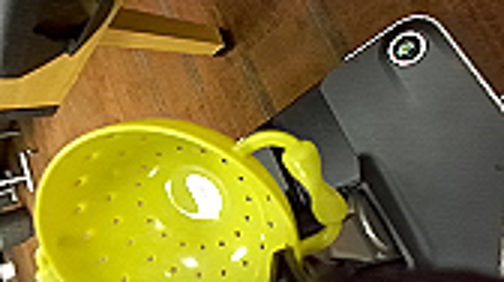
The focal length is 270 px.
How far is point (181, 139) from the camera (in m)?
0.145
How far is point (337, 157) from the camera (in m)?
0.591
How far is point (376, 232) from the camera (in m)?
0.458
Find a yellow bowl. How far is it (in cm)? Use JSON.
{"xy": [157, 211], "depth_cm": 16.7}
